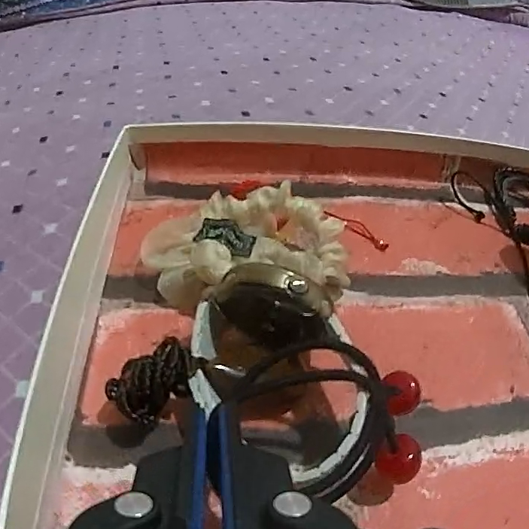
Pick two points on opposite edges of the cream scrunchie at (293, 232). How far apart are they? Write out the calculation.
True span ≈ 8.8 cm
Edges: (141, 254), (338, 238)
Span in the image = √((338 − 141)² + (254 − 238)²) = 198 px
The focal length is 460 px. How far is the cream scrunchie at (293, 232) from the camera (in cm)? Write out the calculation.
Depth = focal length × true span ÷ span in the image = 460 × 8.8 ÷ 198 = 20.4 cm
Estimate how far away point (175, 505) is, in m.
0.082
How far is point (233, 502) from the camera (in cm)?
8.2
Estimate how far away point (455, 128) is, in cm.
33.9
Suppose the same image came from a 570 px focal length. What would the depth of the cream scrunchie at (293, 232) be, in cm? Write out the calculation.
Depth = focal length × true span ÷ span in the image = 570 × 8.8 ÷ 198 = 25.3 cm
